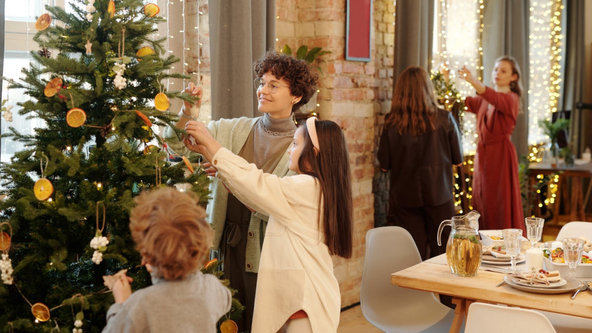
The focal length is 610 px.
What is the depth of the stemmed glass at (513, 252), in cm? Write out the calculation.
Edges: (513, 228), (513, 270)
Real span: about 16.9 cm
Apparent span = 270 - 228 = 42 px
Depth = focal length * real span / apparent span = 610 * 16.9 / 42 = 245.5 cm
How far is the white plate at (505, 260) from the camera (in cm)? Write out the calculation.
Edges: (481, 260), (525, 259)
Real span: about 18.2 cm
Apparent span = sqrt((525 - 481)^2 + (260 - 259)^2) = 44 px
Depth = focal length * real span / apparent span = 610 * 18.2 / 44 = 252.3 cm
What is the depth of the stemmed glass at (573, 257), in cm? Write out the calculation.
Edges: (574, 237), (572, 277)
Real span: about 15.5 cm
Apparent span = sqrt((574 - 572)^2 + (277 - 237)^2) = 40 px
Depth = focal length * real span / apparent span = 610 * 15.5 / 40 = 236.4 cm
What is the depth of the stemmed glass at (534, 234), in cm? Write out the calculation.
Edges: (533, 217), (533, 247)
Real span: about 12.8 cm
Apparent span = 247 - 217 = 30 px
Depth = focal length * real span / apparent span = 610 * 12.8 / 30 = 260.3 cm
